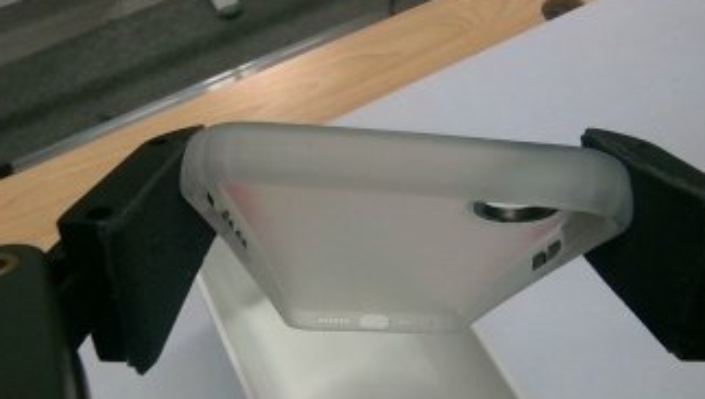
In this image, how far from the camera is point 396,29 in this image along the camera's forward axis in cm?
45.8

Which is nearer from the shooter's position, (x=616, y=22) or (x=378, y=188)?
(x=378, y=188)

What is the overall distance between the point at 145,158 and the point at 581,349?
27.7 centimetres

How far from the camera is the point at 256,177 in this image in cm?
7.9

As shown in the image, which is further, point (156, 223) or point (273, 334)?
point (273, 334)

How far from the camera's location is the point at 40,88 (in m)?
1.344

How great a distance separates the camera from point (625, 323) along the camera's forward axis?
286 mm

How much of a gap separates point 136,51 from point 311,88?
1.204 meters

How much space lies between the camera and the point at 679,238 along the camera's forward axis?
0.250ft

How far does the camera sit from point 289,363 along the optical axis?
27.9 cm

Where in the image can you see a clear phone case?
(391, 230)

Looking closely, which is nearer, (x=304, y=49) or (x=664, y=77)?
(x=664, y=77)

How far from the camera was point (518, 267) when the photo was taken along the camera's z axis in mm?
105

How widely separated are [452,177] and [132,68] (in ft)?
4.911

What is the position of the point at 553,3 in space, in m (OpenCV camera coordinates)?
(0.203, -0.199, 0.471)

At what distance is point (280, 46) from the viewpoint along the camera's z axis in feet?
4.581

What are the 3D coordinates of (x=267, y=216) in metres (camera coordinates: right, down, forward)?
(-0.016, 0.003, 0.091)
